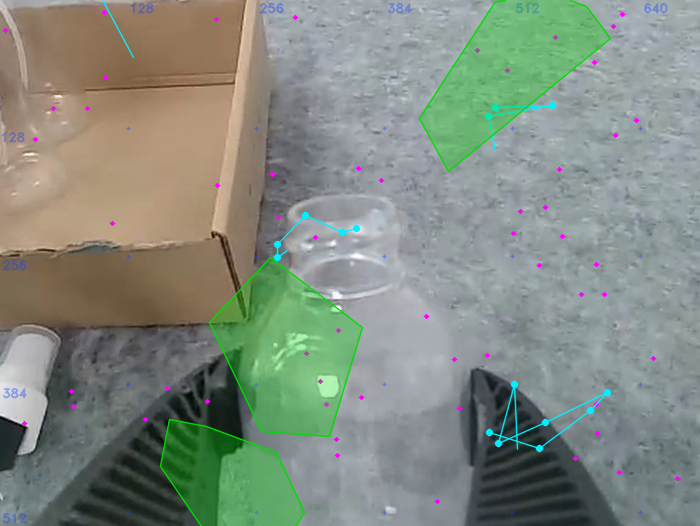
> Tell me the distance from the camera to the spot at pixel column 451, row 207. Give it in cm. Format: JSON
{"result_cm": 27.0}
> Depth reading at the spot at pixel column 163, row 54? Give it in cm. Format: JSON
{"result_cm": 32.7}
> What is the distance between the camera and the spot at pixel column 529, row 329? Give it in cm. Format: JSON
{"result_cm": 23.1}
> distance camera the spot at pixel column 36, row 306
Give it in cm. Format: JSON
{"result_cm": 23.8}
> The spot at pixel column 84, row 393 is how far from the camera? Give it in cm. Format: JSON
{"result_cm": 23.2}
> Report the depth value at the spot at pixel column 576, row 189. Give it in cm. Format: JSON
{"result_cm": 27.1}
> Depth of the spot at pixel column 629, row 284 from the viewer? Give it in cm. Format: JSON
{"result_cm": 24.0}
